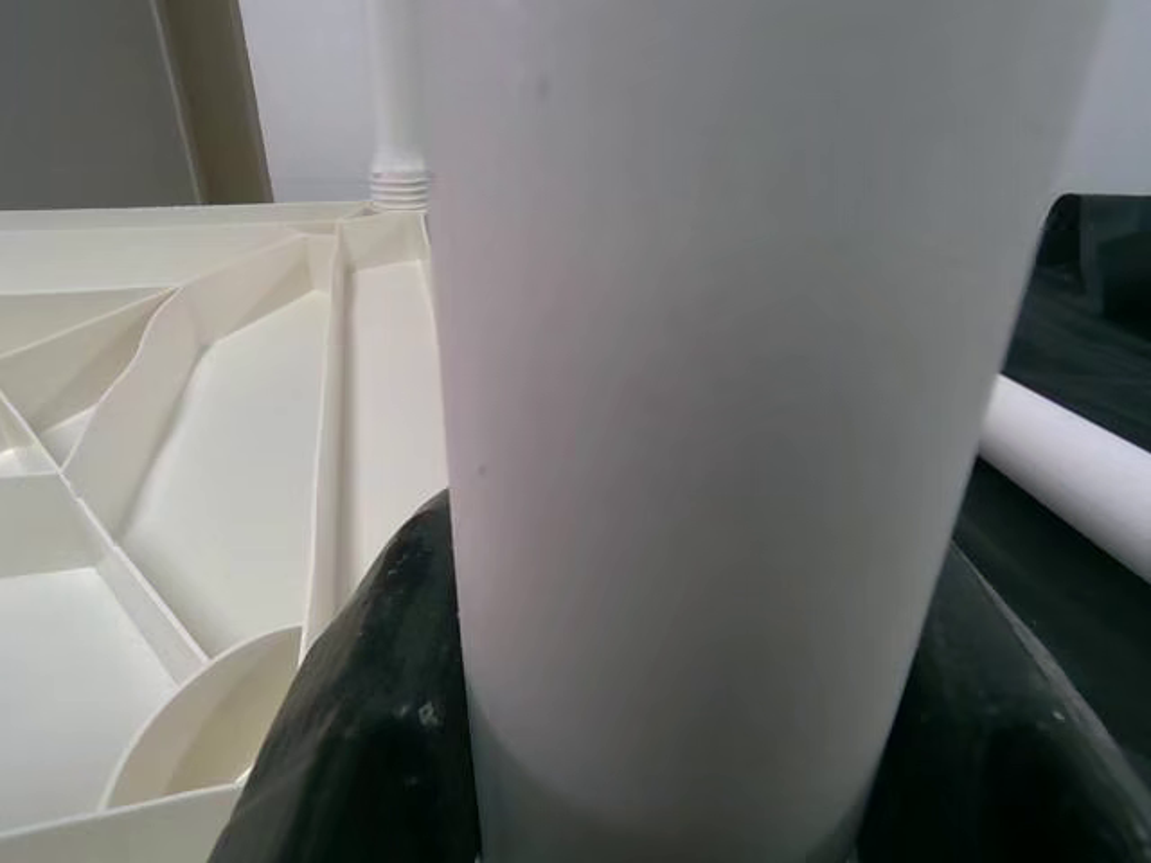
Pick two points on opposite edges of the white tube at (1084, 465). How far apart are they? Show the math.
Actual size ≈ 3.3 cm
Opposite edges: (1052, 510), (1108, 433)
Apparent size = √((1108 − 1052)² + (510 − 433)²) = 95 px
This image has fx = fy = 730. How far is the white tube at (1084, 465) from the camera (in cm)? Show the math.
Distance = focal length × actual size / apparent size = 730 × 3.3 / 95 = 25.4 cm
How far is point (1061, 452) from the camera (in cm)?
25.6
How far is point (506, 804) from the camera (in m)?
0.061
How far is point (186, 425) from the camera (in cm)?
26.7
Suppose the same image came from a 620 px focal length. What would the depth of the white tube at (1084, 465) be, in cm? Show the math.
Distance = focal length × actual size / apparent size = 620 × 3.3 / 95 = 21.5 cm
